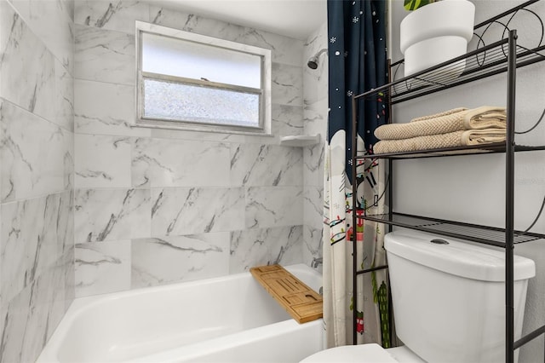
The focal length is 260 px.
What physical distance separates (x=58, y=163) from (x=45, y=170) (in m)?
0.16

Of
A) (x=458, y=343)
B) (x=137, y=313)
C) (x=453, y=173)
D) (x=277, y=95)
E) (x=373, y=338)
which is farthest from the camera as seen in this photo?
(x=277, y=95)

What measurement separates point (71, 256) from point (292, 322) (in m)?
1.29

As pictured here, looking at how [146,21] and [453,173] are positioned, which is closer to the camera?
[453,173]

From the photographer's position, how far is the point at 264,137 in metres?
1.97

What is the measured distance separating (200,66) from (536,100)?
71.5 inches

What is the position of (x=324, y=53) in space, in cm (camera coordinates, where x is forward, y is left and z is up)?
(180, -36, 87)

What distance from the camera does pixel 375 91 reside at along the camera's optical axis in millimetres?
1117

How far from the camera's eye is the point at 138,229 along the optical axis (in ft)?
5.47

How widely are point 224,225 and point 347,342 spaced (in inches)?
40.5

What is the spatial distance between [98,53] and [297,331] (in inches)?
75.1

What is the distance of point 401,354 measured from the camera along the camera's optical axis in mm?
1046

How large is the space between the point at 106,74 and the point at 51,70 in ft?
1.40

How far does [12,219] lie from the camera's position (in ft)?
2.82

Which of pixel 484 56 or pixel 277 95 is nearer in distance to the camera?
pixel 484 56

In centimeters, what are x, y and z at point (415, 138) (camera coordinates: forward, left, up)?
(97, -53, 16)

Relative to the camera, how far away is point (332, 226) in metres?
1.28

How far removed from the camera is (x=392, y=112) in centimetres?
142

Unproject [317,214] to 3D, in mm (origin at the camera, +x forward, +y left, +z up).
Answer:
(1939, -329, -241)

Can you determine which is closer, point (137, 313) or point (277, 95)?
point (137, 313)

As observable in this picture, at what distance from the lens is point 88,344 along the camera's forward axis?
1442 mm

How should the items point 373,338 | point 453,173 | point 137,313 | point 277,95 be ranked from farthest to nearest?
point 277,95 > point 137,313 > point 373,338 > point 453,173

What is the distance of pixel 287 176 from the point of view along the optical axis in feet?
6.75
